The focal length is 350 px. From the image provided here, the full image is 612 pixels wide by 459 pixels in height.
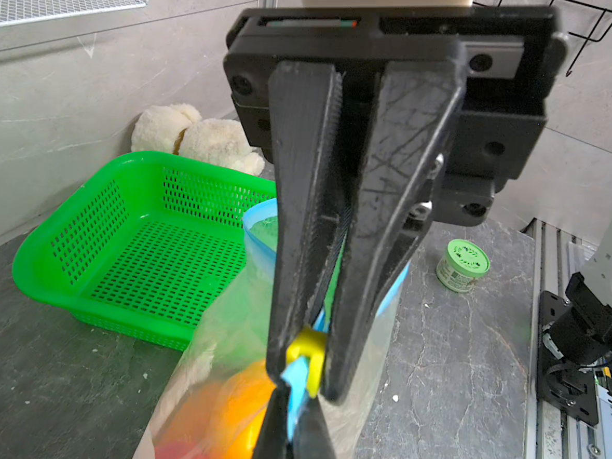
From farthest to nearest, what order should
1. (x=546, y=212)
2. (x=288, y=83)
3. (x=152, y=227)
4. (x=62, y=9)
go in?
1. (x=546, y=212)
2. (x=152, y=227)
3. (x=62, y=9)
4. (x=288, y=83)

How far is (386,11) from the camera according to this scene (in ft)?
0.331

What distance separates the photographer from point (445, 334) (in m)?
0.528

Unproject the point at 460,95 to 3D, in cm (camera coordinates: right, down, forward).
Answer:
(3.9, -3.2, 8.9)

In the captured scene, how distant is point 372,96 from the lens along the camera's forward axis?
0.100 m

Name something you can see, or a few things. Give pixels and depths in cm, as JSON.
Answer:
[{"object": "yellow slider", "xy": [304, 347], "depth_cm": 9.1}]

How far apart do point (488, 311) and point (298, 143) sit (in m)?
0.579

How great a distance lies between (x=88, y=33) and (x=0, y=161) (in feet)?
0.697

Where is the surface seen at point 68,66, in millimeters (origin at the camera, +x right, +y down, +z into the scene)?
(-350, -225, 487)

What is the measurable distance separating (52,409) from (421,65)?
45.3 cm

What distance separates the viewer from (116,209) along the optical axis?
1.647 feet

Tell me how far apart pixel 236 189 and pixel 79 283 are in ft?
0.791

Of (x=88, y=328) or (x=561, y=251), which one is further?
(x=561, y=251)

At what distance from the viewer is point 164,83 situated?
0.654 meters

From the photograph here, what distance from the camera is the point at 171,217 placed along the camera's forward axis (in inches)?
22.33

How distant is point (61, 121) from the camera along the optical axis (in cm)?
51.4

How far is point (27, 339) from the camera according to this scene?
400mm

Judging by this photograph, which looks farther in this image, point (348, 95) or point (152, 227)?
point (152, 227)
